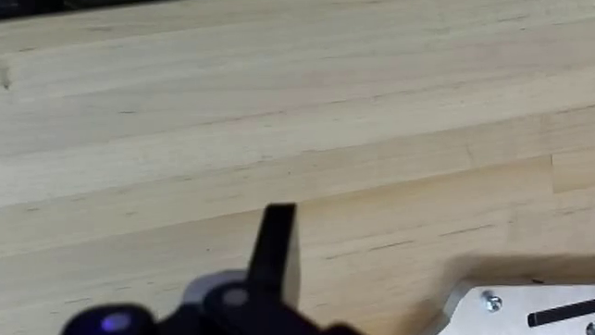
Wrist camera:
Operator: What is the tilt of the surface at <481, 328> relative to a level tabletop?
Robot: 2°
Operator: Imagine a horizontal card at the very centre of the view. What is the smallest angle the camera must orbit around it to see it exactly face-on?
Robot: 14°
